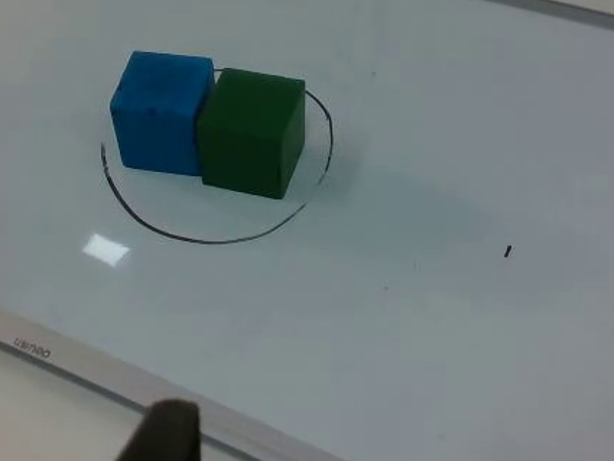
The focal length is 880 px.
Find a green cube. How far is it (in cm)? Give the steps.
Pixel: (253, 119)
Edges: (240, 191), (260, 74)
Apparent size = sqrt((260 - 240)^2 + (191 - 74)^2) = 119 px
Actual size: about 6.7 cm
Depth = focal length * actual size / apparent size = 880 * 6.7 / 119 = 49.5 cm
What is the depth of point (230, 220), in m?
0.49
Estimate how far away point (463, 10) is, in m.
0.61
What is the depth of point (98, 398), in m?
0.42
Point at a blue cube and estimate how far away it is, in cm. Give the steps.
Pixel: (162, 90)
Edges: (151, 169), (167, 54)
Apparent size = sqrt((167 - 151)^2 + (169 - 54)^2) = 116 px
Actual size: about 6.7 cm
Depth = focal length * actual size / apparent size = 880 * 6.7 / 116 = 50.8 cm
